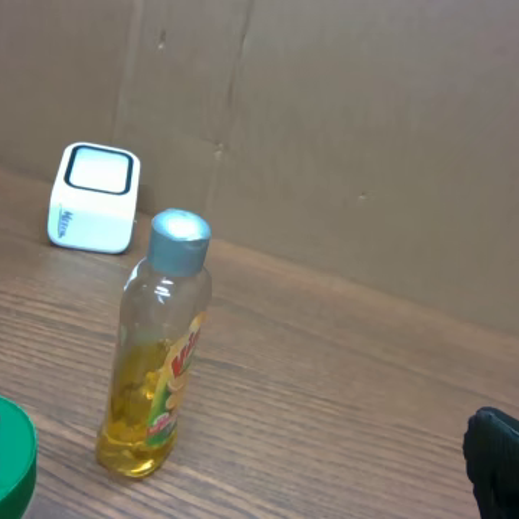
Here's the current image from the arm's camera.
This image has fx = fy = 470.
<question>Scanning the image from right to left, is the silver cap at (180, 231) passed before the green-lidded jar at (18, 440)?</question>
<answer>Yes</answer>
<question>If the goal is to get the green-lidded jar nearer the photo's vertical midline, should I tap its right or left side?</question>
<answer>Left</answer>
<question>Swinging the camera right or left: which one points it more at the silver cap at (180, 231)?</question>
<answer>Left</answer>
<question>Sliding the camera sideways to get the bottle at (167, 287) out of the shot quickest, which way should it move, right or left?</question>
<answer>Right</answer>
